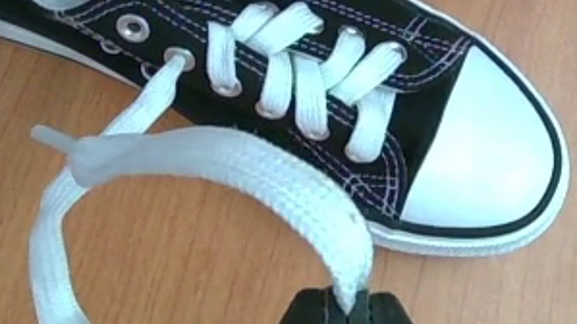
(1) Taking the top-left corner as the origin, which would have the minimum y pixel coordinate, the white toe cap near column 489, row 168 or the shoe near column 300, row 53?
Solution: The shoe.
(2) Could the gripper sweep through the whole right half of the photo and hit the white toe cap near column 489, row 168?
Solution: Yes.
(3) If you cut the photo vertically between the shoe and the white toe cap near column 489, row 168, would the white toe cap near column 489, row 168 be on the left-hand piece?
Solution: No.
